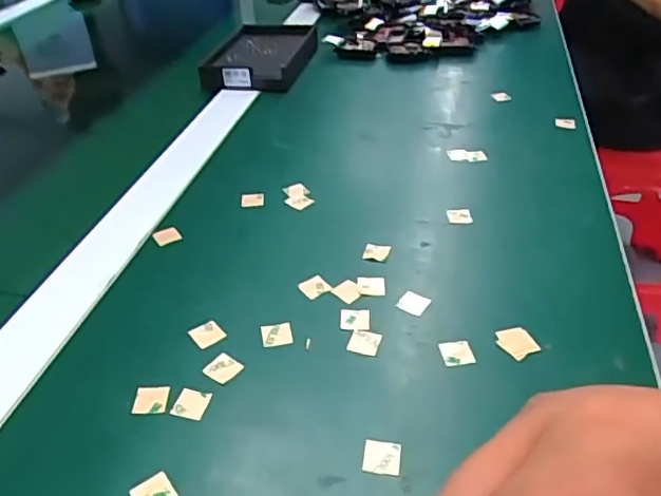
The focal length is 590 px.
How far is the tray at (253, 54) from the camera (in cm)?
63.7
